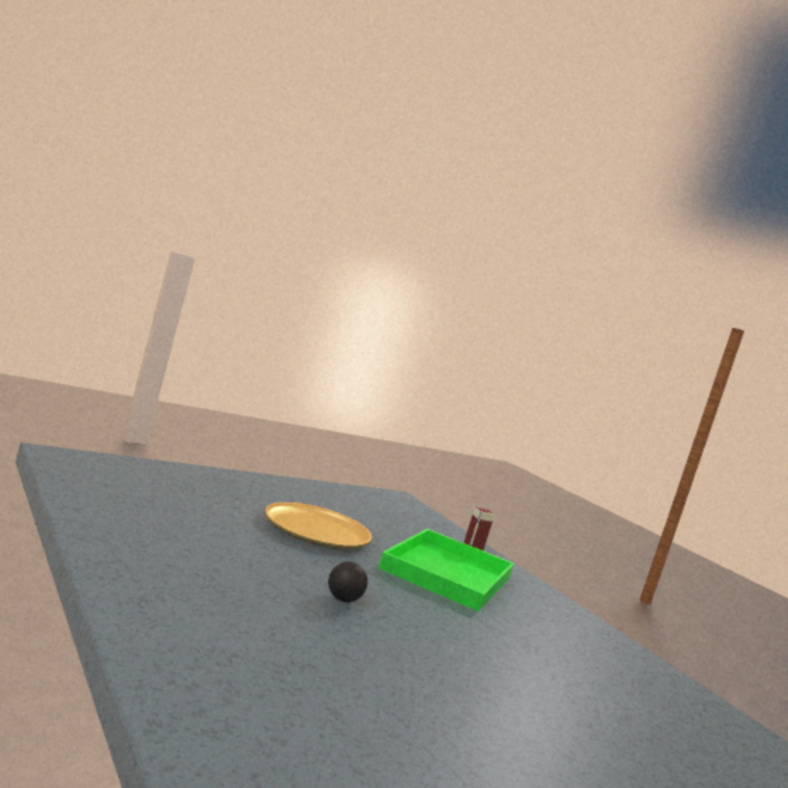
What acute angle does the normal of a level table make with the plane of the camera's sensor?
6°
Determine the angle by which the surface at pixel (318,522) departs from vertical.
89°
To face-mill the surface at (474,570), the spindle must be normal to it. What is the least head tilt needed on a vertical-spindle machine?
1°
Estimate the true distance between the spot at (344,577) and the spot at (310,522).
23 centimetres
